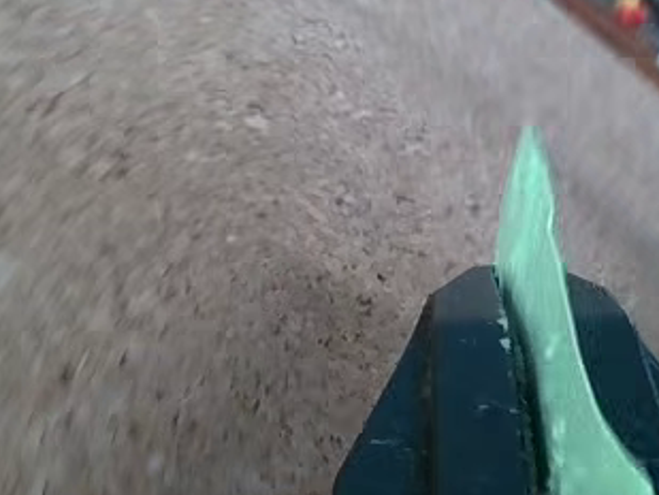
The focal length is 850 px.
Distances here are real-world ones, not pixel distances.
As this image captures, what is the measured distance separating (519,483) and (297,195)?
0.087m

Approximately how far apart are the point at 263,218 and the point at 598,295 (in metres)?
0.066

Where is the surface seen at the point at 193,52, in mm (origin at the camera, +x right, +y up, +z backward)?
(-24, 35, -153)

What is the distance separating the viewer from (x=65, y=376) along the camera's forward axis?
0.326 feet

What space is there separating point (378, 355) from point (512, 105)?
103 mm

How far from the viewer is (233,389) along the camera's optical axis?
0.109 m

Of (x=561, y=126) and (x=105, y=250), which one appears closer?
(x=105, y=250)

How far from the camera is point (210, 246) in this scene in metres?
0.124

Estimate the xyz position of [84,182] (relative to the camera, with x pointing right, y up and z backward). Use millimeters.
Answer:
(-33, 9, -120)

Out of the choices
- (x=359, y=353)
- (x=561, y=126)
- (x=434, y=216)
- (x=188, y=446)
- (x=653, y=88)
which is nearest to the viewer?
(x=188, y=446)

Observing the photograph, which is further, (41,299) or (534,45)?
(534,45)

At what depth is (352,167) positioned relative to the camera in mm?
154

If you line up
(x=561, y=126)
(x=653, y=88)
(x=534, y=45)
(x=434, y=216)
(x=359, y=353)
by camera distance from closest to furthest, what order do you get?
(x=359, y=353), (x=434, y=216), (x=561, y=126), (x=534, y=45), (x=653, y=88)

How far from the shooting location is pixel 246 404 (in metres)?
0.109

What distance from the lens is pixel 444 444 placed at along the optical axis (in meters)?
0.064

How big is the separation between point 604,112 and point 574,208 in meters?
0.066

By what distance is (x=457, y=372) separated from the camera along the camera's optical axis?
72 mm

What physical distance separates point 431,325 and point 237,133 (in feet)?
0.232

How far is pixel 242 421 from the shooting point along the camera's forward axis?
10.7cm

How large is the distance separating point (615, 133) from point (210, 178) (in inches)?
5.55

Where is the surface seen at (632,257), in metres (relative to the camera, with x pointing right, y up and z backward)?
(0.070, -0.002, -0.186)

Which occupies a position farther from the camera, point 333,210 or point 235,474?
point 333,210

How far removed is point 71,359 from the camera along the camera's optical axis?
10.1cm
